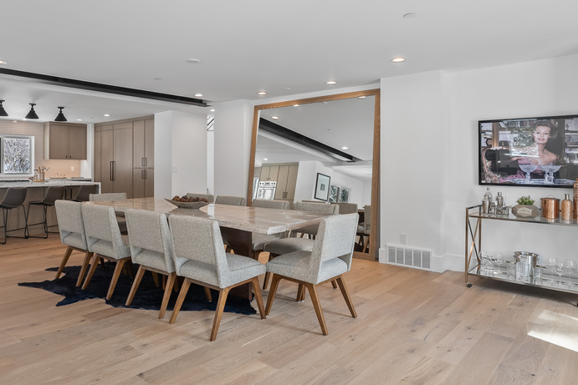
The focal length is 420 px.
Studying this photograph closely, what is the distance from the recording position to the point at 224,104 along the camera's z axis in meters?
7.12

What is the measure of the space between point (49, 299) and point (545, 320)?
4147 mm

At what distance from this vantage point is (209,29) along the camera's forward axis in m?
3.45

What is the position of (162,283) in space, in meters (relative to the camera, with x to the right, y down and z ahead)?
(-1.29, 0.92, 4.13)

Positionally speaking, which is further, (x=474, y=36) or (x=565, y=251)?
(x=565, y=251)

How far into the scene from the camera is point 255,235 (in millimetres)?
3735

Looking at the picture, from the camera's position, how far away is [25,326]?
2.92m

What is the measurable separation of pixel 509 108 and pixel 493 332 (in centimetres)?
265

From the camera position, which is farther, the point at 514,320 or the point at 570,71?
the point at 570,71

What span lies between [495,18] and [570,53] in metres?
1.56

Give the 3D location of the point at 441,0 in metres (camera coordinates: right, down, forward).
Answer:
(1.03, -1.32, 2.94)

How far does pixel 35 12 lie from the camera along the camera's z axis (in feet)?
9.70

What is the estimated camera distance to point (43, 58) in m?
4.19

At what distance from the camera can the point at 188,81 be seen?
546 cm

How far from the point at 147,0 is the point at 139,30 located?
70cm

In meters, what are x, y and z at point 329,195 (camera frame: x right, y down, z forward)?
(0.57, 0.03, 6.09)

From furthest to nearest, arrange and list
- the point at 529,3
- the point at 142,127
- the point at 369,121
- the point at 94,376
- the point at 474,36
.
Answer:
the point at 142,127 → the point at 369,121 → the point at 474,36 → the point at 529,3 → the point at 94,376

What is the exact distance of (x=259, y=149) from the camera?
6895 mm

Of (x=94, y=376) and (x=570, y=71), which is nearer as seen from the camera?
(x=94, y=376)

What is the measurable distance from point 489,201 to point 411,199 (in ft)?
2.82

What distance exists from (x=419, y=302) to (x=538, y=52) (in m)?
2.68

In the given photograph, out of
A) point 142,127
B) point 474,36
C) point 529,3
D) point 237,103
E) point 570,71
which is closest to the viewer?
point 529,3

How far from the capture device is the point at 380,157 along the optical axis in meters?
5.54
